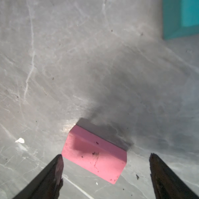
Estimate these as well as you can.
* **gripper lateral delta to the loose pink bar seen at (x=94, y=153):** left: 1 centimetre
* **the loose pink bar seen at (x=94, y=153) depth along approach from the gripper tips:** 1 centimetre
